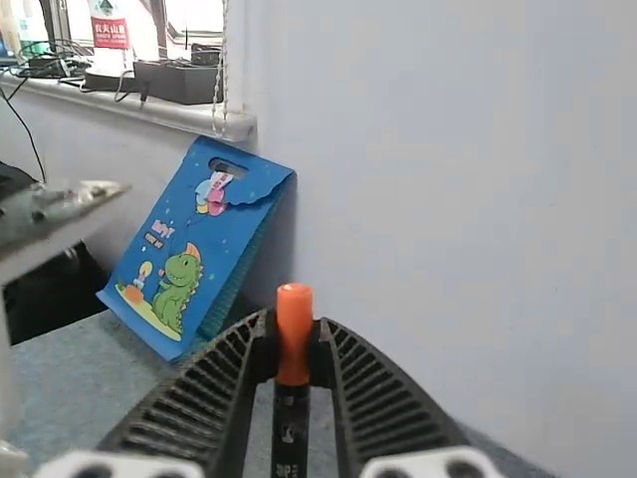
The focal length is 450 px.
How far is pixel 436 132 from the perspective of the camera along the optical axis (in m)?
0.430

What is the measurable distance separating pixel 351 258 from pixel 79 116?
689mm

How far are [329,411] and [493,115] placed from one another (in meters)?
0.337

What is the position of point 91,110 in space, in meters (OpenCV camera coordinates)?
(-0.451, -0.246, 0.856)

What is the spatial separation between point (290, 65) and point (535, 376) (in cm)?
42.1

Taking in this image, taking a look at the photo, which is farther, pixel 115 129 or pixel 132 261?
pixel 115 129

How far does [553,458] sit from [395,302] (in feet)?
0.688

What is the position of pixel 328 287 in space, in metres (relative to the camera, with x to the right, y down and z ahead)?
(0.000, 0.060, 0.564)

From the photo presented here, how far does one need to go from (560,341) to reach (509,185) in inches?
5.72

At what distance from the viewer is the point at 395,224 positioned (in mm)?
481

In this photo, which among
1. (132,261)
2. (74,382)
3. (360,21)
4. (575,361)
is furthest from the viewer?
(132,261)

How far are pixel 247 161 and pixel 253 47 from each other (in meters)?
0.139

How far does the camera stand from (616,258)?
35.8 centimetres

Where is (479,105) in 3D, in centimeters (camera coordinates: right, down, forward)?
(13.4, -11.9, 40.0)

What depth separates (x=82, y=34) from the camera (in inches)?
43.29

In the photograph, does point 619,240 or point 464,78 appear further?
point 464,78

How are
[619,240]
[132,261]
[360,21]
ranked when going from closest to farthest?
[619,240]
[360,21]
[132,261]

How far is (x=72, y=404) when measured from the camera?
0.474 metres

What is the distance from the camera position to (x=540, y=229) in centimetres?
38.9

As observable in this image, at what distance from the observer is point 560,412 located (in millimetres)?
414

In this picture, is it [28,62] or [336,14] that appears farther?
[28,62]

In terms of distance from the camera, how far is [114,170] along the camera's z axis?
86.0 centimetres

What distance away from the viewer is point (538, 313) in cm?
40.6
